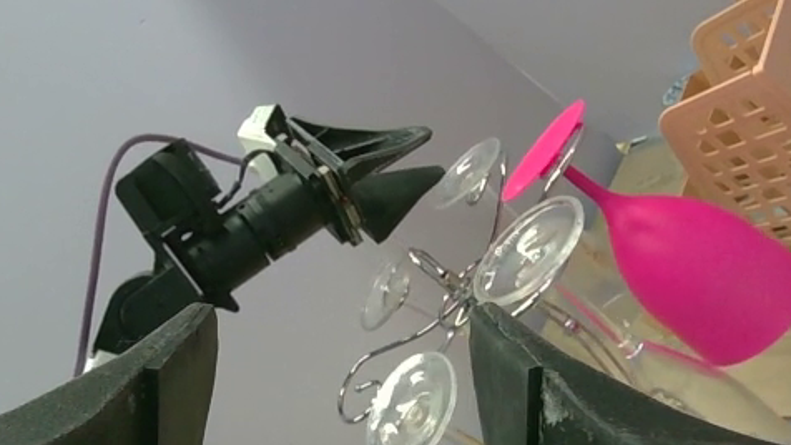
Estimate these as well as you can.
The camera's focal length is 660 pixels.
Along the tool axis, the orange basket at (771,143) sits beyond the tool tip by 227 mm.
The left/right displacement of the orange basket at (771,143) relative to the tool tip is 270 mm right.
